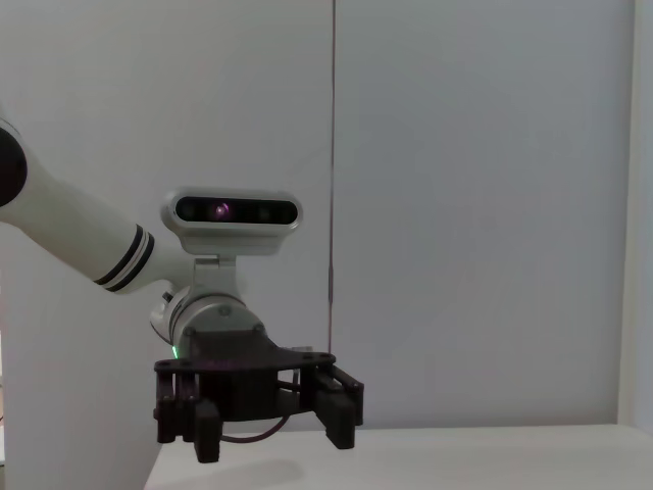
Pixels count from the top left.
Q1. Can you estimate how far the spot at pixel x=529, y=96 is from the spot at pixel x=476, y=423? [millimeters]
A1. 405 mm

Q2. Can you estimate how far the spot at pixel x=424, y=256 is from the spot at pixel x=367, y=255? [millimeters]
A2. 71 mm

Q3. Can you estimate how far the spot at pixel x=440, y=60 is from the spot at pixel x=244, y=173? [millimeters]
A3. 265 mm

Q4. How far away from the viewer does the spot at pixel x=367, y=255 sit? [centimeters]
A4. 73.6 cm

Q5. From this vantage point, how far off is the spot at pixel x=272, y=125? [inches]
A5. 27.7 in

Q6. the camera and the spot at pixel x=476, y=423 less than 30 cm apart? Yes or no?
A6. no

